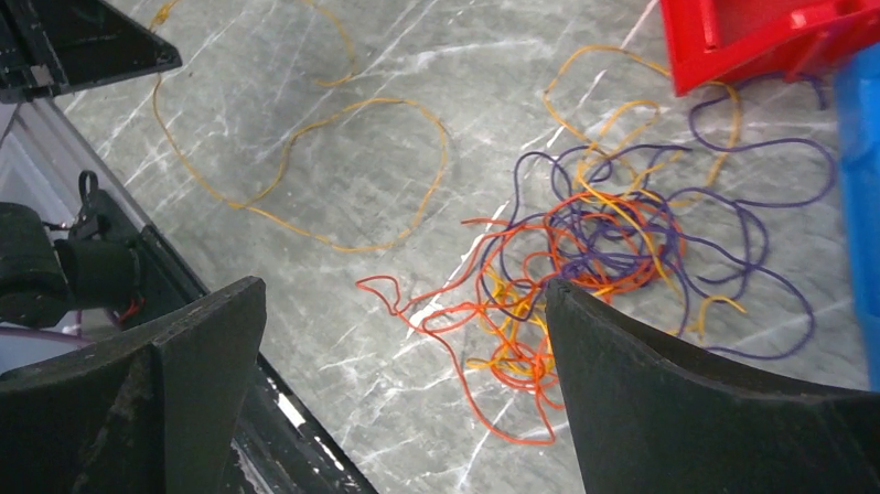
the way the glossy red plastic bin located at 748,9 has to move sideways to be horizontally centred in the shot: left.
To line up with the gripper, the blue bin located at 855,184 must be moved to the left in this image.
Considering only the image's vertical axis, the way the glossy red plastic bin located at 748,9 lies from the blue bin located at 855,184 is up.
